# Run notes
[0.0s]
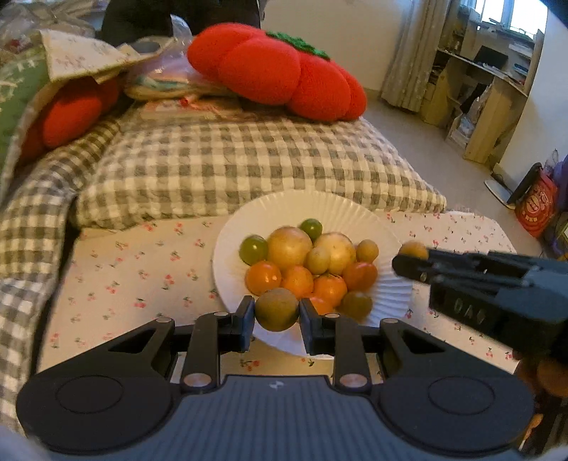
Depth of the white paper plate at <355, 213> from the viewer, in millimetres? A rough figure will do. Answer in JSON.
{"answer_mm": 326}
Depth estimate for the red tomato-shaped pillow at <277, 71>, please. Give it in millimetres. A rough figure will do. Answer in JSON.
{"answer_mm": 344}
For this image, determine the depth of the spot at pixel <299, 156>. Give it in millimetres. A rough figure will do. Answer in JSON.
{"answer_mm": 362}
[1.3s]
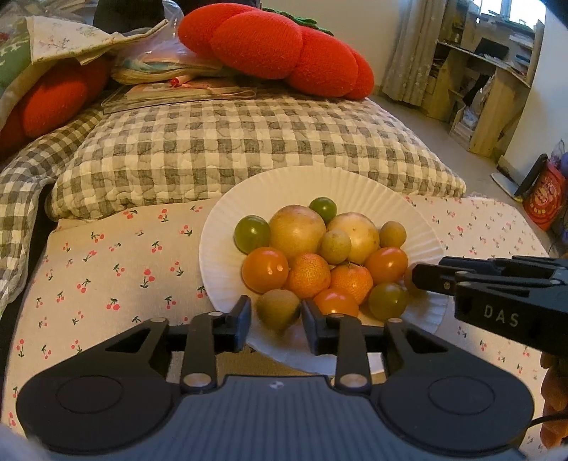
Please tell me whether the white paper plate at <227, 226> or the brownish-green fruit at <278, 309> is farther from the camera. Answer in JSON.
{"answer": "white paper plate"}
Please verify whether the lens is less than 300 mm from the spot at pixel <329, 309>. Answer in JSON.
{"answer": true}
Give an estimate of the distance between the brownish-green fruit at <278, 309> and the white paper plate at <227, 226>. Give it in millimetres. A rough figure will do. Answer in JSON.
{"answer_mm": 98}
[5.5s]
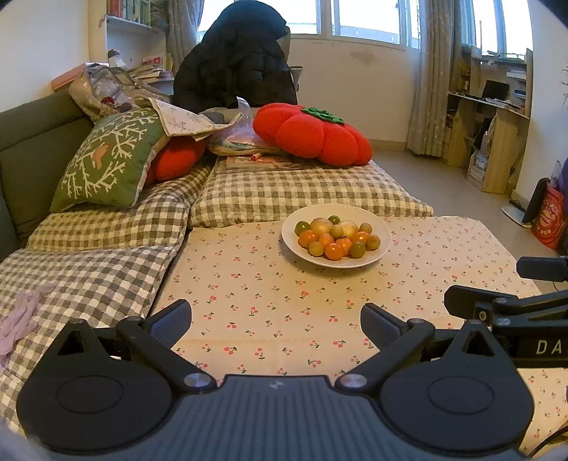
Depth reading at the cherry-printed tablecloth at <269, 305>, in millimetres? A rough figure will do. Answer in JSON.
{"answer_mm": 417}
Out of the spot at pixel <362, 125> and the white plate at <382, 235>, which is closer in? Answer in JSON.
{"answer": "white plate at <382, 235>"}
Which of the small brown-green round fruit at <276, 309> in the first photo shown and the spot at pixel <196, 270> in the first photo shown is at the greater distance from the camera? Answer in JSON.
{"answer": "spot at pixel <196, 270> in the first photo shown"}
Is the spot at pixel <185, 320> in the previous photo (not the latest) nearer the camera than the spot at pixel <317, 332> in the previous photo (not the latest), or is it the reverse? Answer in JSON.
{"answer": "spot at pixel <317, 332> in the previous photo (not the latest)"}
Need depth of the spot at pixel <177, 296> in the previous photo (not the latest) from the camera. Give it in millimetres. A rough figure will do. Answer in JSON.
{"answer_mm": 213}
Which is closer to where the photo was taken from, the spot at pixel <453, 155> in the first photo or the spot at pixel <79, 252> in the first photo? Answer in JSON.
{"answer": "spot at pixel <79, 252> in the first photo"}
